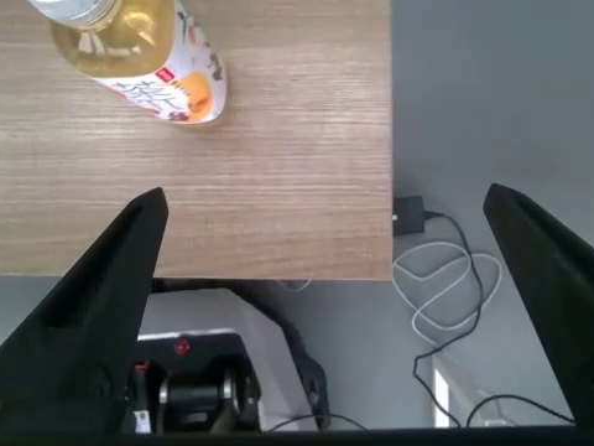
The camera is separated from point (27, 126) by 340 mm.
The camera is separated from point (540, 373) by 1081 mm.
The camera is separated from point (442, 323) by 1093 mm.
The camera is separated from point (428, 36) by 1058 mm.
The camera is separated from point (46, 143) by 338 mm.
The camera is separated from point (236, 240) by 325 mm.
